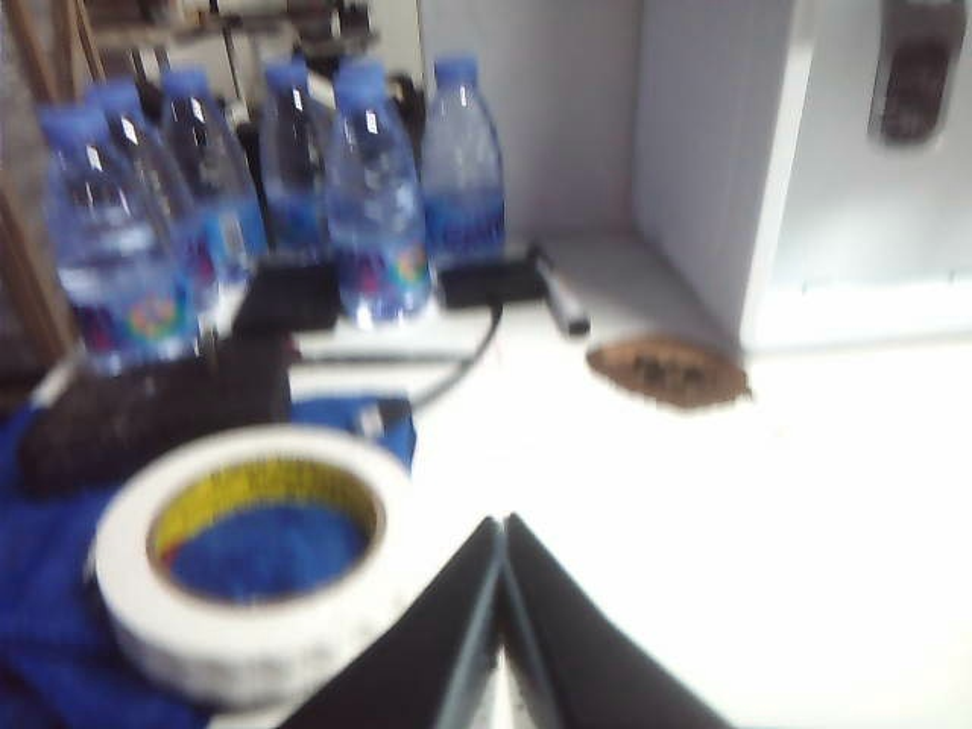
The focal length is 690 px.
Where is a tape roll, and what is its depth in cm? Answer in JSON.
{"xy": [220, 652], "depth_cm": 24.0}
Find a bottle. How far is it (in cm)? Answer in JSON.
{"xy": [375, 224], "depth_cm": 48.5}
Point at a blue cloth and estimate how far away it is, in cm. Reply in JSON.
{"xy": [66, 676], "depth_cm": 26.0}
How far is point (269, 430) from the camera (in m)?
0.335
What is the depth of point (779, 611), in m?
0.288
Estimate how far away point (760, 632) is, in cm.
28.0
